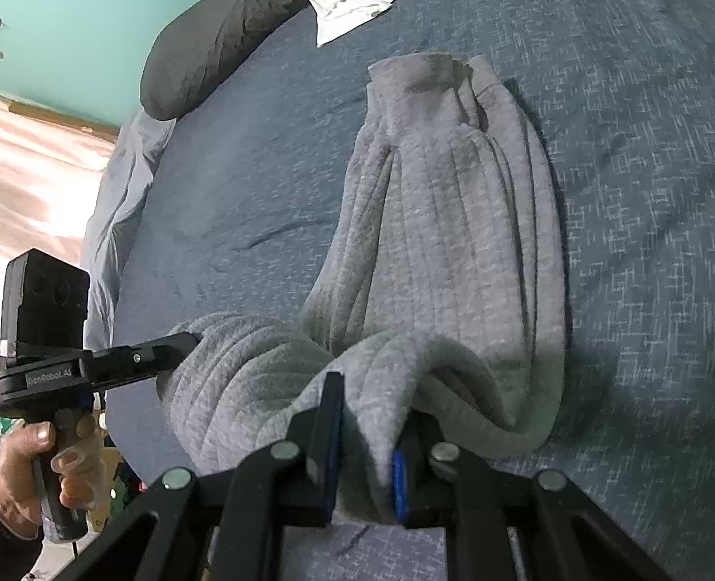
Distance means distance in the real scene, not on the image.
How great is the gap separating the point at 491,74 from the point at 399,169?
12.1 cm

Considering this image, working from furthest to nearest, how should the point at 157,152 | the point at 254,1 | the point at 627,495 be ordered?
the point at 157,152 > the point at 254,1 > the point at 627,495

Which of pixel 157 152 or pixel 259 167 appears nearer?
pixel 259 167

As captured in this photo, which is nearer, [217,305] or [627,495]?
[627,495]

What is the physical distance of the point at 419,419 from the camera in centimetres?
9.2

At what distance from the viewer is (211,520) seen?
6.1cm

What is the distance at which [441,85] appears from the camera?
24.3 centimetres

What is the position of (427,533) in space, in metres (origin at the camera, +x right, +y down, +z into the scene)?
(0.055, 0.194, 0.225)

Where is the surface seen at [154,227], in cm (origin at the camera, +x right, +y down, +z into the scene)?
(-60.5, -18.8, 90.1)

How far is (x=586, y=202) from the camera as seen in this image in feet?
0.67

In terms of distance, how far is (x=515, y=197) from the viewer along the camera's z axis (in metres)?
0.23

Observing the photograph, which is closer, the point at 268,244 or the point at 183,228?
the point at 268,244

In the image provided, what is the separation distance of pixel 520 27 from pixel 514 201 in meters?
0.22

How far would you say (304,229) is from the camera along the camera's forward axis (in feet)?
1.33

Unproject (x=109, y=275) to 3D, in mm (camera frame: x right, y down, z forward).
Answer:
(-854, -51, 977)

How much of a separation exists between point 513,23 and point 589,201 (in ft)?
0.77

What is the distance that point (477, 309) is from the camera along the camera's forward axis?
0.758ft

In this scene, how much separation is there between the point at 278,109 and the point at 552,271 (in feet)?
1.71

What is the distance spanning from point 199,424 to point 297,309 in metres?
0.25

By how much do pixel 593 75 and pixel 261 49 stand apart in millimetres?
788

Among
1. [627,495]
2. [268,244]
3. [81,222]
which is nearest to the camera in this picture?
[627,495]

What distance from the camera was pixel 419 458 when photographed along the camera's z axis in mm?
76

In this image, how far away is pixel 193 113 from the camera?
96.0 cm
